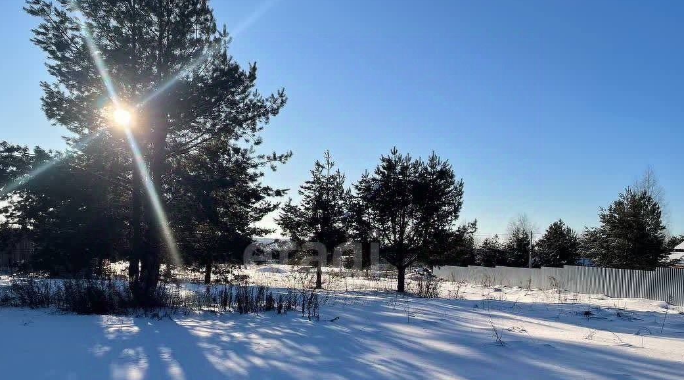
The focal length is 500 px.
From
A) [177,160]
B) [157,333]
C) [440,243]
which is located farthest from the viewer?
[440,243]

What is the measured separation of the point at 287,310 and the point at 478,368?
20.3ft

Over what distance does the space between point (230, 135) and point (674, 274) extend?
17528 mm

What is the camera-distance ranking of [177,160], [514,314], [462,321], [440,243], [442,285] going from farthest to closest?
[442,285], [440,243], [177,160], [514,314], [462,321]

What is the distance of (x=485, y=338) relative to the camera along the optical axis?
7.67 meters

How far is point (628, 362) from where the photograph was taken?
620 cm

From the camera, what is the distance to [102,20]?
13.2 metres

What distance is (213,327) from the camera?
28.0 feet

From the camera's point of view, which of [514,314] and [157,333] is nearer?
[157,333]

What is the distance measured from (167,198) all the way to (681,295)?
19.1m

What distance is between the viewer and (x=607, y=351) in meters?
6.92

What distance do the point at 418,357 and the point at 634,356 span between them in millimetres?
2811

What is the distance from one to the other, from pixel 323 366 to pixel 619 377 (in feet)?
10.2

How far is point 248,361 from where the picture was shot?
579cm

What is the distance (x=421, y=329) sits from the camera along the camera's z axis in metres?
8.73

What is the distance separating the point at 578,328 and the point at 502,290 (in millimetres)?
17020

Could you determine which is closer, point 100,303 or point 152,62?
point 100,303

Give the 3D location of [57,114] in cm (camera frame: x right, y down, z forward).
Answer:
(-820, -218, 1380)

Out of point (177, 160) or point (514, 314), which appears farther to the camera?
point (177, 160)

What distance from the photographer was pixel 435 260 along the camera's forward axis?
23.4 meters

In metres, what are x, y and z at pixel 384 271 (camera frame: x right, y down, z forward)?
(3.40, 6.68, 41.09)

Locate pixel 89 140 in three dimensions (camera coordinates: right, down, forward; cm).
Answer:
(-783, -153, 1489)

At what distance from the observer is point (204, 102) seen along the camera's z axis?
46.3 feet
